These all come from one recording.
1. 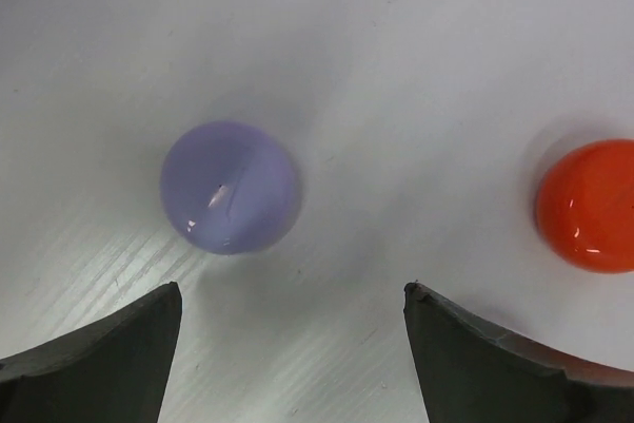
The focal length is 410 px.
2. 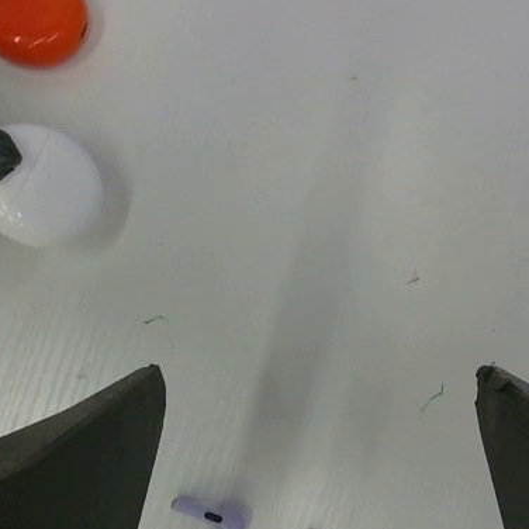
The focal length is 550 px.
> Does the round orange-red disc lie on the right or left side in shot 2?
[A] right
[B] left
[B]
